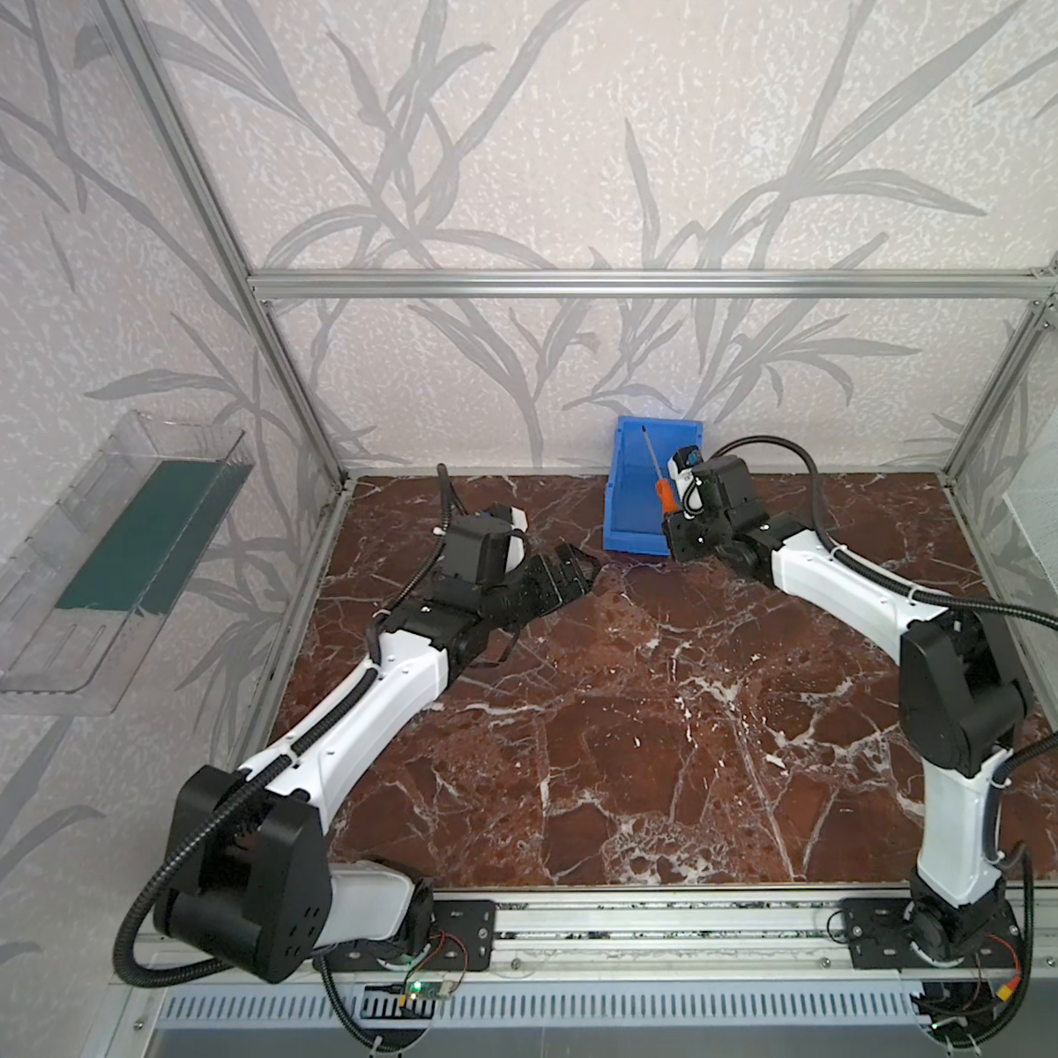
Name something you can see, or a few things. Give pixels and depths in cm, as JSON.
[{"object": "horizontal aluminium frame bar", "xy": [262, 284], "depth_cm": 95.5}]
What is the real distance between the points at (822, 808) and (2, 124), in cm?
114.7
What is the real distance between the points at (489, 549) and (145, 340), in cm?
52.5
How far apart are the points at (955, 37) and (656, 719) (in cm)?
92.6
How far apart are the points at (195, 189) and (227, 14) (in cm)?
20.6
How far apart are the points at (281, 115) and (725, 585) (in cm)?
89.1
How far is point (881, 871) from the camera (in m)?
0.809
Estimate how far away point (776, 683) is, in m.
0.963
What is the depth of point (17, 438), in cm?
61.8
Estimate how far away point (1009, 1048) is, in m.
0.694
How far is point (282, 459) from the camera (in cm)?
110.1
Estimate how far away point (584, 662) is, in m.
0.986
